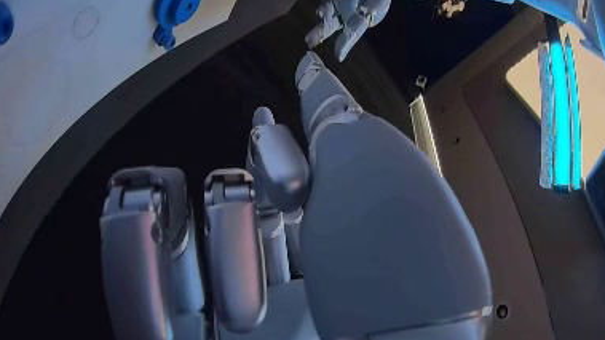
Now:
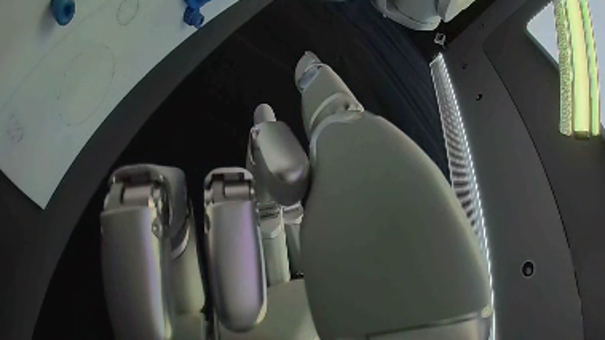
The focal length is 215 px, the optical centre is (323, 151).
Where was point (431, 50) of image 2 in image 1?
[412, 90]
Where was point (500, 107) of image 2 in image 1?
[477, 152]
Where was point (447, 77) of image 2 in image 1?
[426, 118]
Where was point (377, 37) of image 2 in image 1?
[360, 75]
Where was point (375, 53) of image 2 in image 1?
[357, 91]
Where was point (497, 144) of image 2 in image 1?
[473, 188]
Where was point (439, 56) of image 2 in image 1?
[419, 98]
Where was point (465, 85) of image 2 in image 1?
[443, 128]
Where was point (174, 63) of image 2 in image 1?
[142, 83]
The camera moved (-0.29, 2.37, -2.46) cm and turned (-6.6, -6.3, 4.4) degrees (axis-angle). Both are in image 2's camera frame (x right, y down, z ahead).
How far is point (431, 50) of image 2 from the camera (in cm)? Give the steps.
In image 1: (412, 90)
Lens distortion: too large to triangulate
Depth by eye ~ 252.5 cm
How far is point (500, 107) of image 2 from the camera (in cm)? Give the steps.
In image 1: (477, 152)
Lens distortion: too large to triangulate
Depth by eye ~ 153.3 cm
